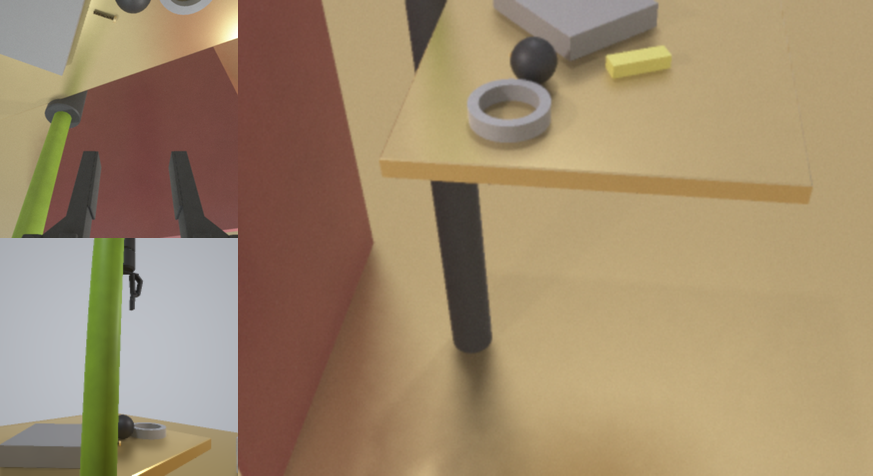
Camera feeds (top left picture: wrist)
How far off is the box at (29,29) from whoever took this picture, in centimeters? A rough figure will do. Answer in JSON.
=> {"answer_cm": 40}
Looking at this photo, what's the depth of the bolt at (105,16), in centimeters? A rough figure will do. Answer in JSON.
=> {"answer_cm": 40}
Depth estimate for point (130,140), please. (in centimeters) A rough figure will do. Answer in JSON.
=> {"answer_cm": 85}
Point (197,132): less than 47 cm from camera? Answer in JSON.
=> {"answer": false}
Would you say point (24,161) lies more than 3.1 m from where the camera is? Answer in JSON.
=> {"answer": false}
